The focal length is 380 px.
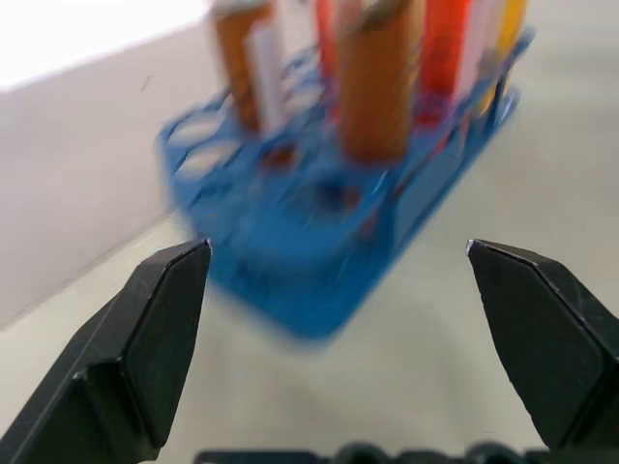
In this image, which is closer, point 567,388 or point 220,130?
point 567,388

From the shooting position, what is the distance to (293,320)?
15.2 cm

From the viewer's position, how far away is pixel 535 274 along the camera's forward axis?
0.248 ft

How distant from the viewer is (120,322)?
0.206 feet

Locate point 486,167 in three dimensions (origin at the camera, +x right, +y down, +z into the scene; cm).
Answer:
(10.3, -3.8, 22.1)

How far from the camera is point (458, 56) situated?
17.0 centimetres

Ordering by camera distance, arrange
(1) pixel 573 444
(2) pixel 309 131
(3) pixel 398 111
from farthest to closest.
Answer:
(2) pixel 309 131 → (3) pixel 398 111 → (1) pixel 573 444

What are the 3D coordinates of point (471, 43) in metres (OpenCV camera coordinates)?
(0.074, -0.087, 0.173)

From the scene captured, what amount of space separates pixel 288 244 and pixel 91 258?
0.148m

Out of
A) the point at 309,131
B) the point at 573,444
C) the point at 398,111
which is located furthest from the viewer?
the point at 309,131

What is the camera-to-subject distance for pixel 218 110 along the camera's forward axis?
0.196 metres

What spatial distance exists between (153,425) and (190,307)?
0.086 ft

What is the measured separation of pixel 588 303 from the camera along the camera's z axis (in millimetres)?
67

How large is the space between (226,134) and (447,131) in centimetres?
10.2

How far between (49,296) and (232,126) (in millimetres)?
131

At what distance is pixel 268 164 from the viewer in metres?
0.168

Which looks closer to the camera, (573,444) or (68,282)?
(573,444)

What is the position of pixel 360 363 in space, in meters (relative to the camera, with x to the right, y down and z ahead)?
(0.019, 0.048, 0.139)

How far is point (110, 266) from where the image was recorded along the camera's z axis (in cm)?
20.9

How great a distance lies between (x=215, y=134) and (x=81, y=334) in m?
0.141

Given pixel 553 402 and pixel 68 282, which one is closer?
pixel 553 402

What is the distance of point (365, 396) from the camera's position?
5.05 inches

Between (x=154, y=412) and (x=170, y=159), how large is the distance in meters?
0.140
